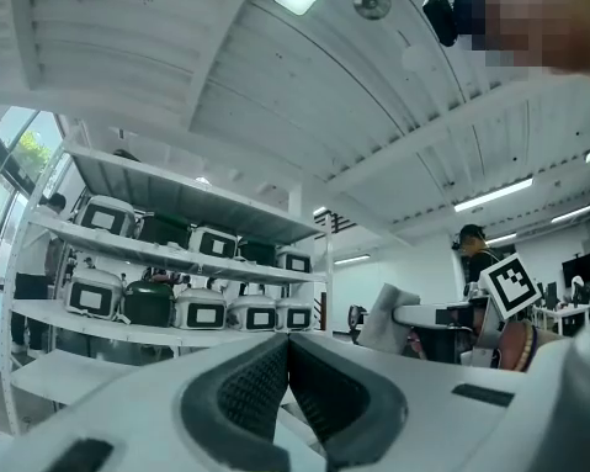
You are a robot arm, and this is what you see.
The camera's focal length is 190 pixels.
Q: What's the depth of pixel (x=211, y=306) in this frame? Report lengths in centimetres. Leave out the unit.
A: 106.0
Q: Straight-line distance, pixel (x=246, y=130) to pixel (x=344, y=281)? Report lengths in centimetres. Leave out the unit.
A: 499.4
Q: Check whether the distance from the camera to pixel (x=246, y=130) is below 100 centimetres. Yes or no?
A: no
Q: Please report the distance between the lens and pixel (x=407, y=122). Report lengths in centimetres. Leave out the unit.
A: 163.5
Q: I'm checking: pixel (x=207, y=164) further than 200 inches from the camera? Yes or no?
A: no
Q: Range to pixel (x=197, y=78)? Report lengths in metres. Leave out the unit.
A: 1.083
